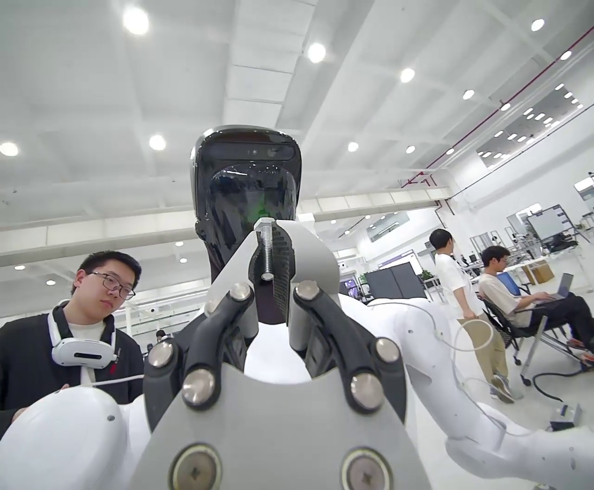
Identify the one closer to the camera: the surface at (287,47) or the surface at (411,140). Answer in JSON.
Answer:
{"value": "surface at (287,47)"}
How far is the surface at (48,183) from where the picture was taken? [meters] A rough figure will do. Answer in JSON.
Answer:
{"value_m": 3.3}
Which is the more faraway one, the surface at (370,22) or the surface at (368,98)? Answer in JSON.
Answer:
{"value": "surface at (368,98)"}
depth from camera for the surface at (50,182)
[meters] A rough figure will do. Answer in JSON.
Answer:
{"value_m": 3.3}
